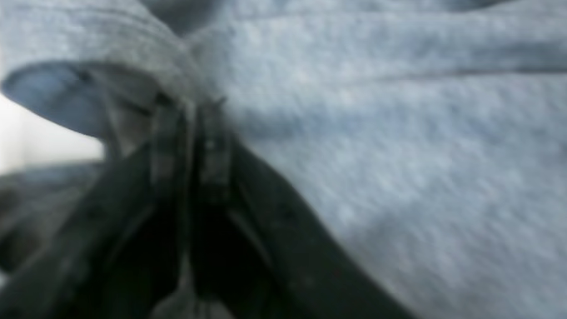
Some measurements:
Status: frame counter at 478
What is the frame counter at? 478
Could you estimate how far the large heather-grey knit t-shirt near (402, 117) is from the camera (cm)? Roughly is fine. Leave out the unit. 17
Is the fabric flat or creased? It is creased, with several visible folds.
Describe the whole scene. Soft, mottled blue-grey cloth fills most of the view, with folds running across the top and a raised loop of fabric at the upper left. Dark gripper fingers come in from the bottom and meet at the cloth. A small patch of bright white shows at the left edge, and the image is blurry.
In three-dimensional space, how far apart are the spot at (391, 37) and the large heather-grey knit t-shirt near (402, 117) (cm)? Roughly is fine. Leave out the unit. 3
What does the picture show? A blurry close-up of heather blue-grey fabric with dark gripper fingers at the lower left.
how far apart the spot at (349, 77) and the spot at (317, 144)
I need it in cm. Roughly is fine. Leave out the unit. 3
